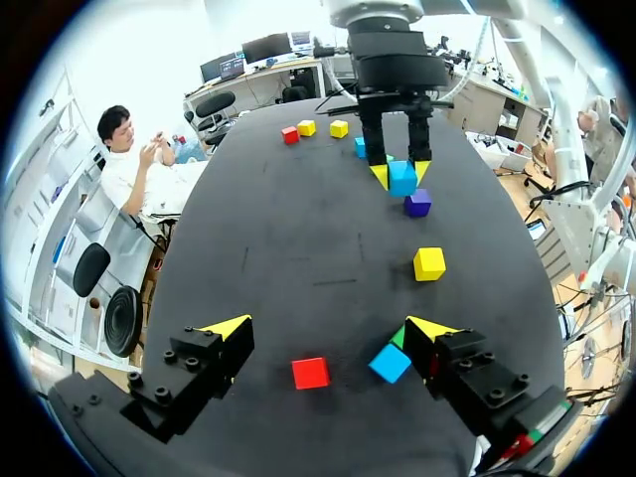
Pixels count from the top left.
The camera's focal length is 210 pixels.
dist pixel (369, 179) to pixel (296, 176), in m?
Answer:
roughly 0.13 m
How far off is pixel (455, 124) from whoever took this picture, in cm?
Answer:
roughly 154 cm
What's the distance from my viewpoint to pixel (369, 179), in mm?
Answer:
roughly 349 mm
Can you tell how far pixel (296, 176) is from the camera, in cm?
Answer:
roughly 37 cm
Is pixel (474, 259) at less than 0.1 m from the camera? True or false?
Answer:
false
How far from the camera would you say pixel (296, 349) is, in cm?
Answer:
roughly 21 cm
